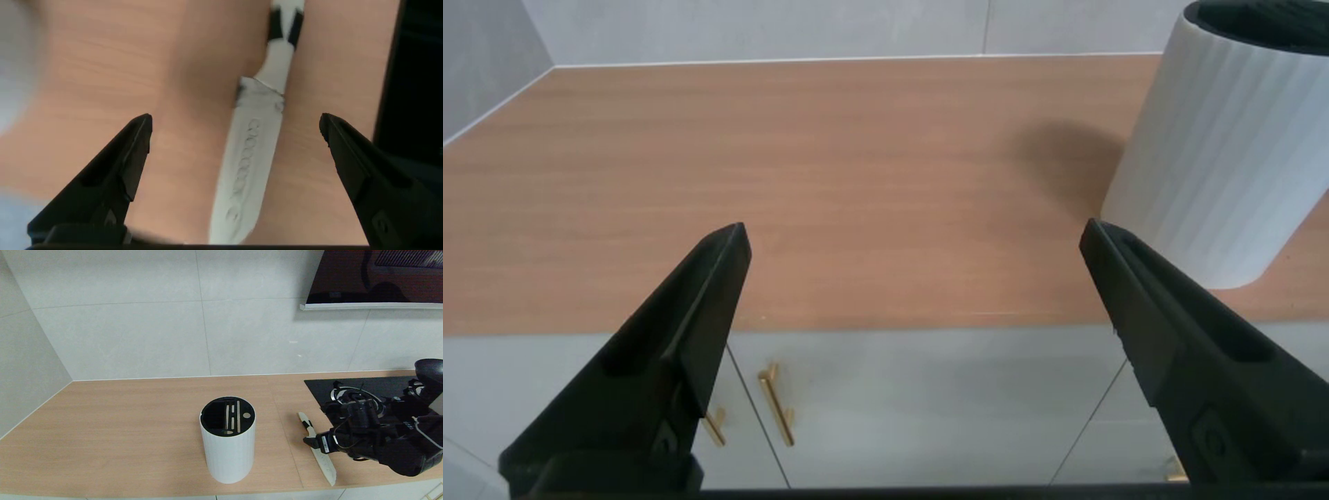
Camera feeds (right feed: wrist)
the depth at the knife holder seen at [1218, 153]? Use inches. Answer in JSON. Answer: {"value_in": 11.8}
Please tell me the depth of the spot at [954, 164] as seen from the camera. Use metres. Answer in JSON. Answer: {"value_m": 0.529}
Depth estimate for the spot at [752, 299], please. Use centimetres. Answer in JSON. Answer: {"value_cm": 38.7}
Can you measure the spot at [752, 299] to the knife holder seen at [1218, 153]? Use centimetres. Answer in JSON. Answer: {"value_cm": 36.8}
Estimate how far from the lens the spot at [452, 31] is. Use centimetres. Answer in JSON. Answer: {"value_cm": 61.9}
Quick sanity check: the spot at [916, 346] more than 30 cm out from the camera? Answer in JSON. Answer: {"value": true}
